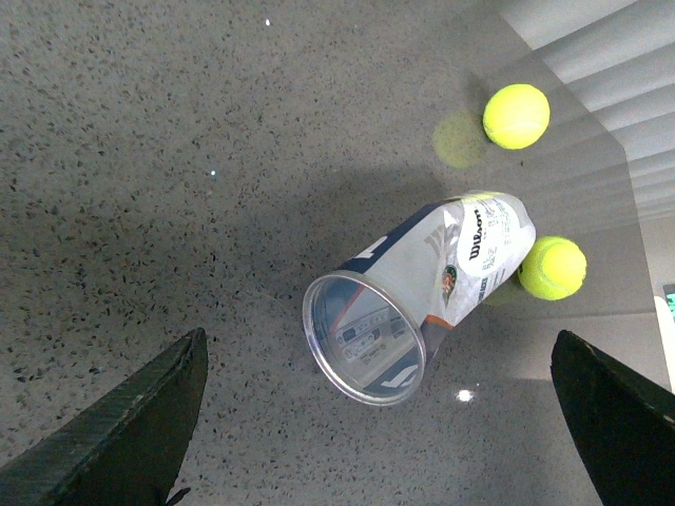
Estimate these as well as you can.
Could you estimate how far the point at column 276, row 386 is from the camera (centimetres)?
22.3 cm.
distance the point at column 243, row 185 and the point at column 299, row 37
I need it in centimetres.
12.4 cm.
The point at column 292, row 169 — depth (centimetres)?
25.6 cm.
Which is farther from the spot the photo was taken from, the point at column 243, row 185 or the point at column 299, row 37?
The point at column 299, row 37.
Distance of the point at column 91, row 442 from the lens (centimetres)?
6.4 cm.
